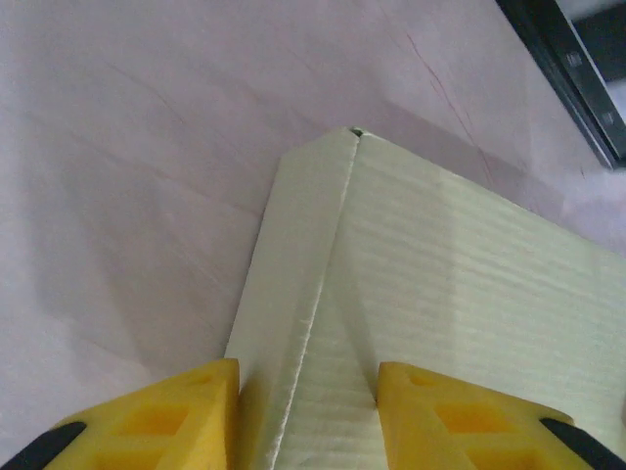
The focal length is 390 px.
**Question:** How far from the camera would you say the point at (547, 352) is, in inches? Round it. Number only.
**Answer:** 5

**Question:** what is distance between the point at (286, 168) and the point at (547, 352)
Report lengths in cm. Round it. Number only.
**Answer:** 10

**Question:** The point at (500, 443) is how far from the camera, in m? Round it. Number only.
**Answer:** 0.06

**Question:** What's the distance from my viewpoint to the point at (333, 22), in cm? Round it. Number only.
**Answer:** 13

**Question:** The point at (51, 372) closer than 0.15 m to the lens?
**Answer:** Yes

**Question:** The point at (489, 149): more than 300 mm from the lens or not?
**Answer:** No

